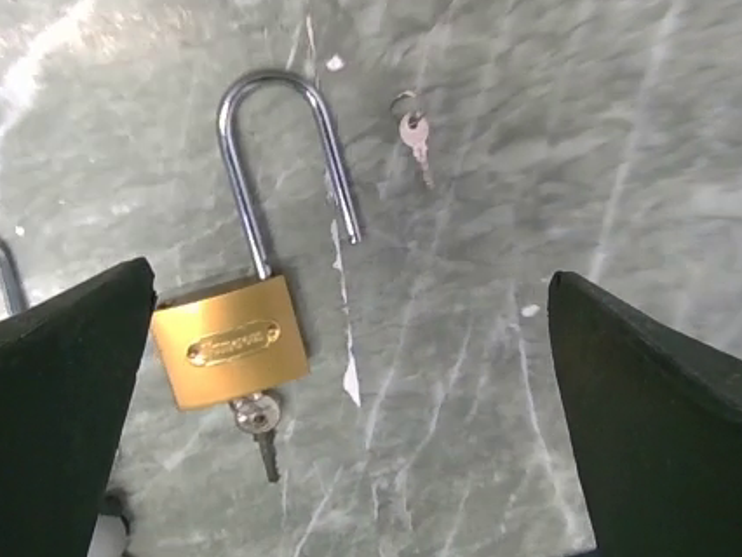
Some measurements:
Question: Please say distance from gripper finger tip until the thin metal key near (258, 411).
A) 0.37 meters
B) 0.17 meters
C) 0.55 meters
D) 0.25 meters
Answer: B

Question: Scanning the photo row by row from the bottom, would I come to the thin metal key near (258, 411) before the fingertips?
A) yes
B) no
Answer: A

